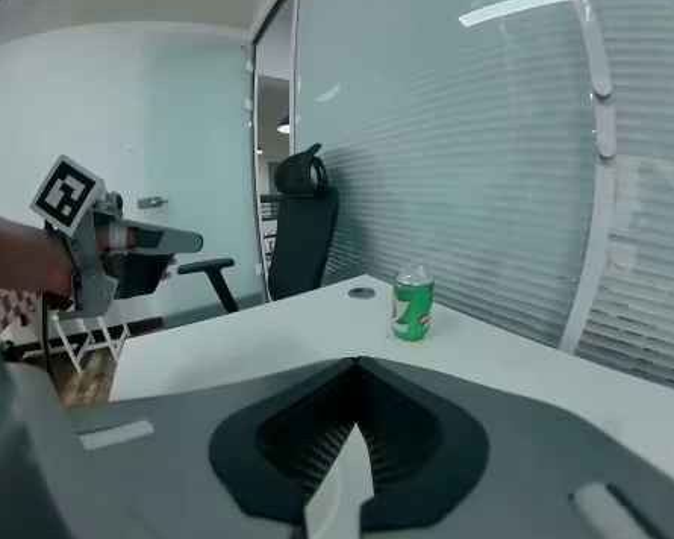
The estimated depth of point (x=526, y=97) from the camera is 25.3 cm.
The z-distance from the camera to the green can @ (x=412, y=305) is 33.0 cm.
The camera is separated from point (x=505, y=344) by 31.6 cm.
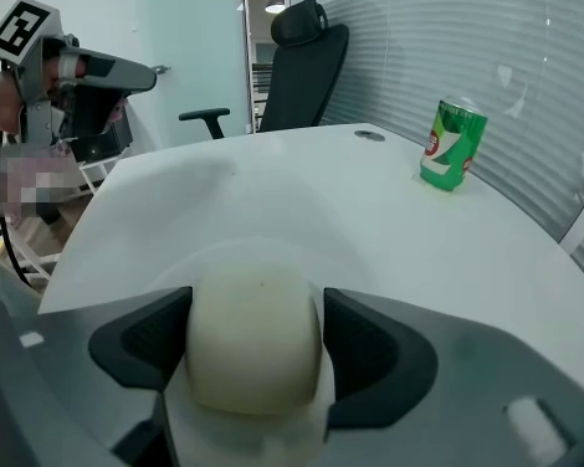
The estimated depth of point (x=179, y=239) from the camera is 14.5 cm.
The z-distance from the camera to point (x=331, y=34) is 32.9 cm.
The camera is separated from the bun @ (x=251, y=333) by 7.0 cm.
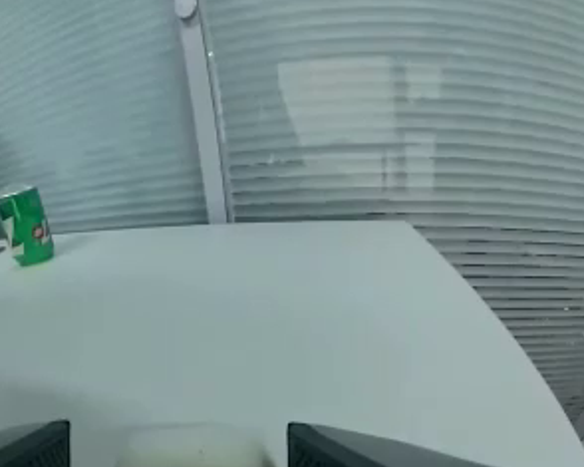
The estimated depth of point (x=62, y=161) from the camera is 46.8 cm.
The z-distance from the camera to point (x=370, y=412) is 14.0 cm.
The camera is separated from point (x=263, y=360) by 17.2 cm.
